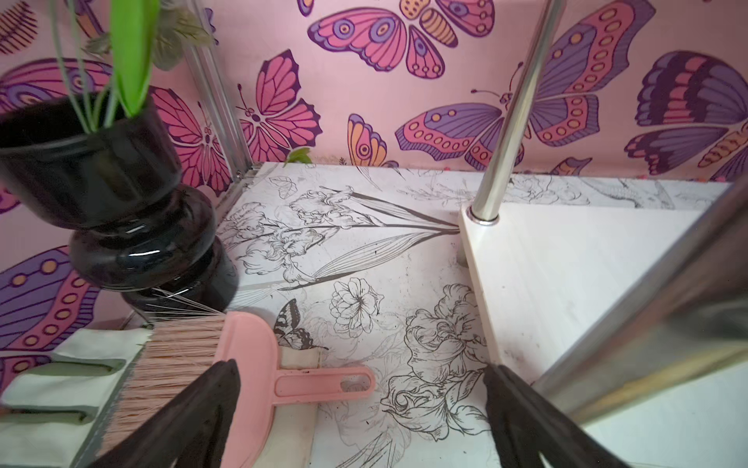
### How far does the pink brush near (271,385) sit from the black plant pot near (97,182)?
0.176 meters

